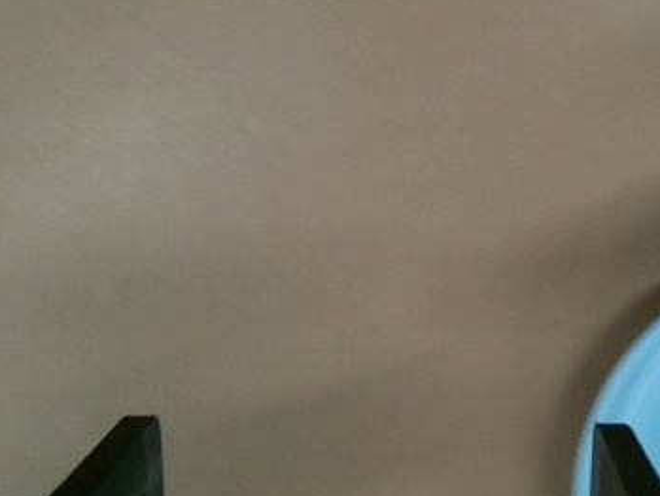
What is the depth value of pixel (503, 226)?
11.0 inches
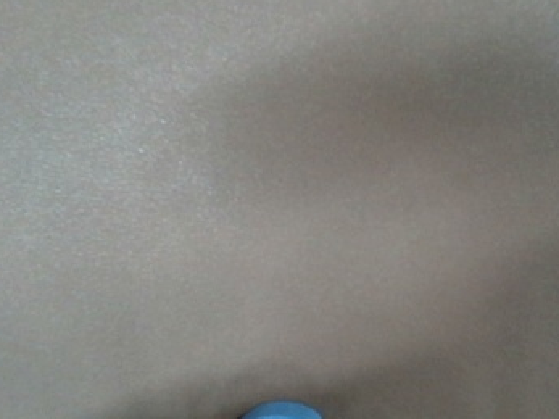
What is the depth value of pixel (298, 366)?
5.9 inches
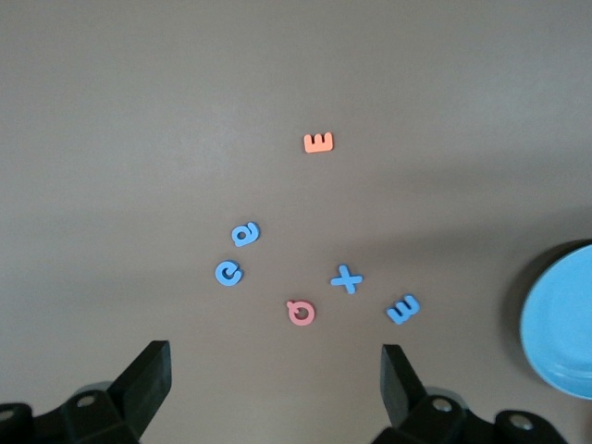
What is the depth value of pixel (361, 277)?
17.3 inches
